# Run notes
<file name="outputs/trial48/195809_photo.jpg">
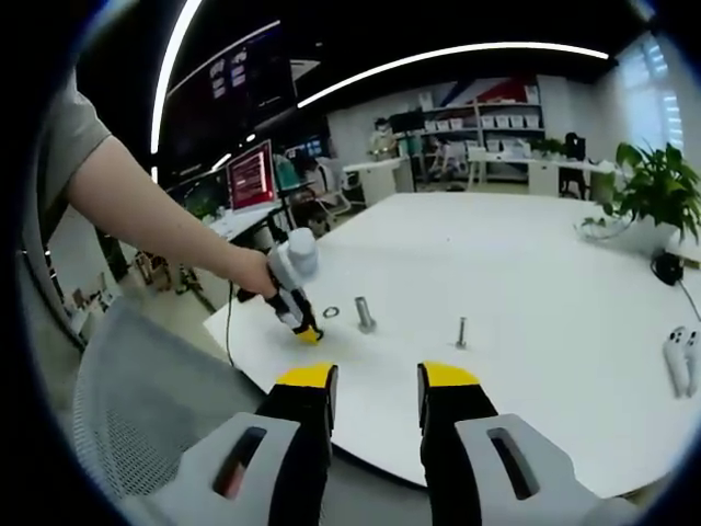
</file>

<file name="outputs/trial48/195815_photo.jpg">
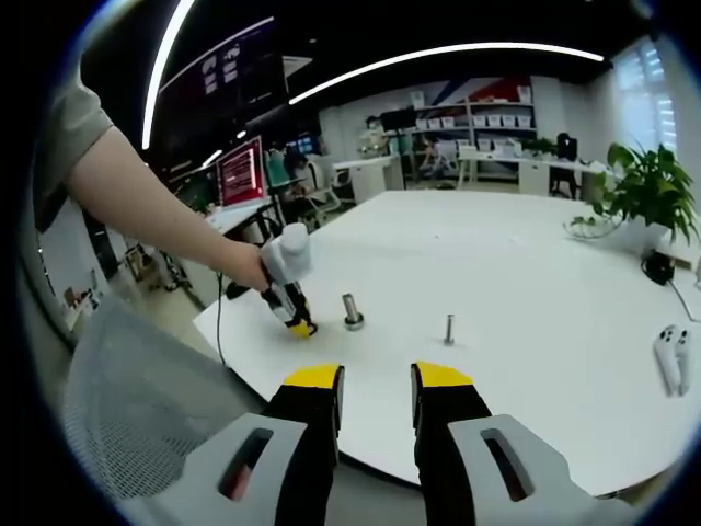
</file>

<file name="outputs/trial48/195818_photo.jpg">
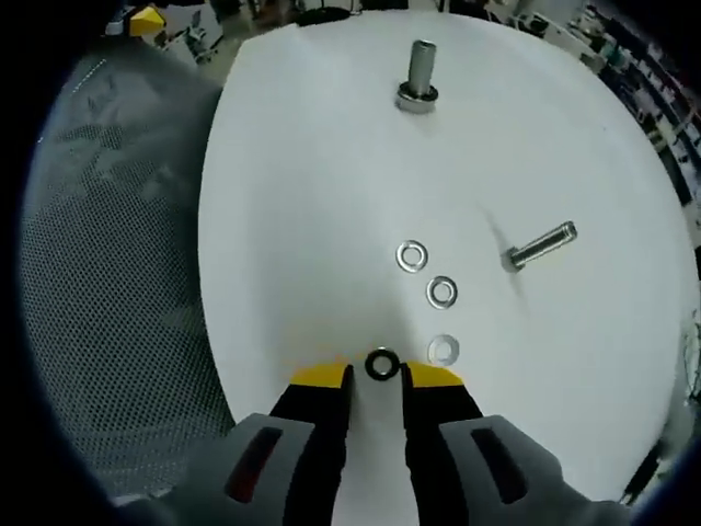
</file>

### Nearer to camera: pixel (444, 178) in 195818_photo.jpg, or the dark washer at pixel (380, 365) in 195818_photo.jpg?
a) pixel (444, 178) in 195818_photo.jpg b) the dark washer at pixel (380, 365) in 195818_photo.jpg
b

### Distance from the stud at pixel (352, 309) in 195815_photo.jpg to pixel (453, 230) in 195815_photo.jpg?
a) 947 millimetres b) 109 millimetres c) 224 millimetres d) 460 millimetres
d

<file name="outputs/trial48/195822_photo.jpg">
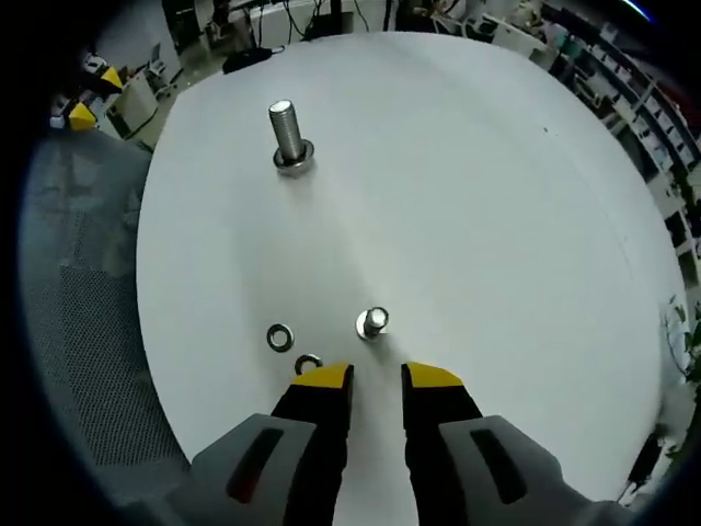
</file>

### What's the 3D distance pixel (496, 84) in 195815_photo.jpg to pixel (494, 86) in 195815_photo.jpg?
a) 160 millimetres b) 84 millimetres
b

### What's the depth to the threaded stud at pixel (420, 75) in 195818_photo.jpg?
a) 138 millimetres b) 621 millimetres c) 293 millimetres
a

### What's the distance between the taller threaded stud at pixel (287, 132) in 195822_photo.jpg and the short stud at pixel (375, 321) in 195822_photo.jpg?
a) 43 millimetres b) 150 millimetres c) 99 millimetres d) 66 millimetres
b

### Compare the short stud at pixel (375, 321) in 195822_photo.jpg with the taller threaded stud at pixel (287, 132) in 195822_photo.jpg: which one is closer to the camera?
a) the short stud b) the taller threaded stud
a

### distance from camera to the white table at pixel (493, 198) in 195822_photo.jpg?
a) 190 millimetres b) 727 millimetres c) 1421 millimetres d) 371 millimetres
a

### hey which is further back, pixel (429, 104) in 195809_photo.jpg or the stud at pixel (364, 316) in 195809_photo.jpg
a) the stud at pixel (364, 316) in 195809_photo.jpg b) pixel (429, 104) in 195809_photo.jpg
b

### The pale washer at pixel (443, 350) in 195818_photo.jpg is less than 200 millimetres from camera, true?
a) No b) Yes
b

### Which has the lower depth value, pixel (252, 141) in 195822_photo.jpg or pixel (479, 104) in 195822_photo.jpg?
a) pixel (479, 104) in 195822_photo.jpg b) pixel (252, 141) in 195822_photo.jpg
b

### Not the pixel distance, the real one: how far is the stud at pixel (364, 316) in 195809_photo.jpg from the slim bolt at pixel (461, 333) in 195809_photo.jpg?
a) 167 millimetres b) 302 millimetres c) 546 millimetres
a

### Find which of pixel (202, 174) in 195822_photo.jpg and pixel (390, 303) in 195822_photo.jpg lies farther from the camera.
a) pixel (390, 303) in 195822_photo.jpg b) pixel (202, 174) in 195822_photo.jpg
b

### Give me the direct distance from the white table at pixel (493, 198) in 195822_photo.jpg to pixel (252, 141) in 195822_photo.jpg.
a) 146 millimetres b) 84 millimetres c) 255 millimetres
c

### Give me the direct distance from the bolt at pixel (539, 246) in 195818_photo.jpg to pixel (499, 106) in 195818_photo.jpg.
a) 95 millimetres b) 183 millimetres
b

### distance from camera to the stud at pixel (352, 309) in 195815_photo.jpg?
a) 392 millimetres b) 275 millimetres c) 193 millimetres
a

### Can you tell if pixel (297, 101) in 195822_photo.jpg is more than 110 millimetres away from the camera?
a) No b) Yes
b

